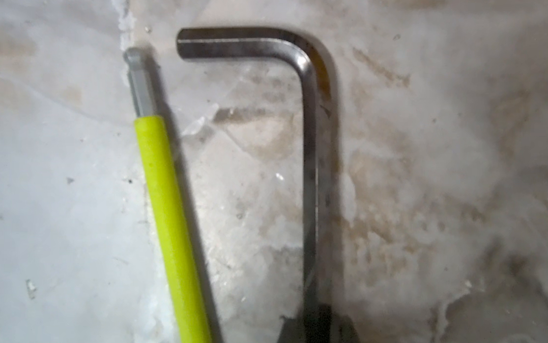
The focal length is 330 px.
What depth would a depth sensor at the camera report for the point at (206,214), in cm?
10.3 cm
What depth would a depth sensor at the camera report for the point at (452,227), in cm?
9.1 cm
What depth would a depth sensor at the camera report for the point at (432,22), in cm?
8.7 cm
